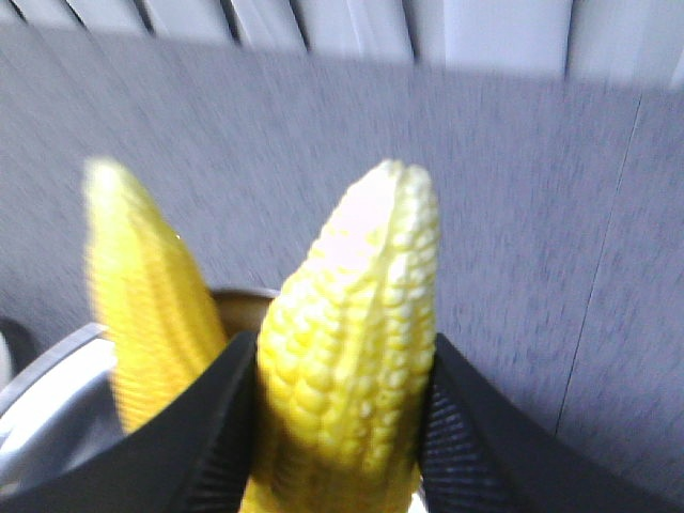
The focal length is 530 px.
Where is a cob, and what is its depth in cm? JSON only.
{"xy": [345, 344], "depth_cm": 9.4}
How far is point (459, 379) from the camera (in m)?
0.093
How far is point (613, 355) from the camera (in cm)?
33.4
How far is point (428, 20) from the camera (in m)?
0.462
